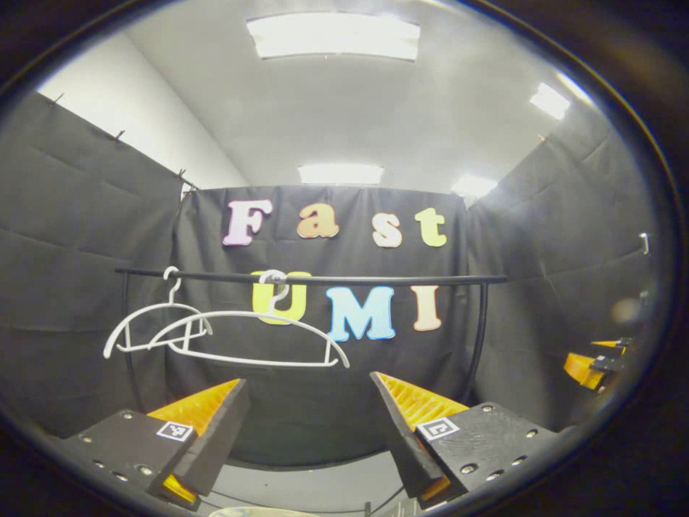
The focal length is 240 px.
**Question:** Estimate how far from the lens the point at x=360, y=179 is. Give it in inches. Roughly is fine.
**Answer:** about 124 in

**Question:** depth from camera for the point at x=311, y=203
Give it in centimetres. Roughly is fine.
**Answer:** about 137 cm

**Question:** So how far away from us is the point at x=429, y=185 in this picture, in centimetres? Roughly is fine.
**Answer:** about 330 cm

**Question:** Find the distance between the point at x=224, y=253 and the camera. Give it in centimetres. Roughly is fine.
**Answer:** about 119 cm

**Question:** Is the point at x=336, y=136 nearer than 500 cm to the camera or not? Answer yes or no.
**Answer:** yes

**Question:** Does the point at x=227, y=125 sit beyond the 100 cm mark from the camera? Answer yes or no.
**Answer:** yes

